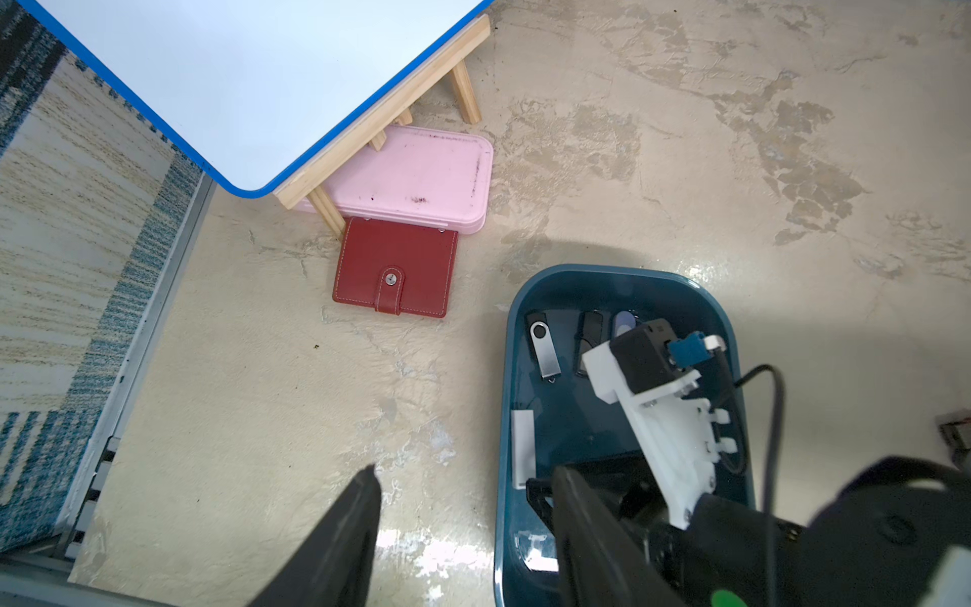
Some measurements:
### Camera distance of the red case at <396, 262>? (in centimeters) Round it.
It's about 31 cm away.

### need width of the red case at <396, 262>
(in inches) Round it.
Roughly 4 in.

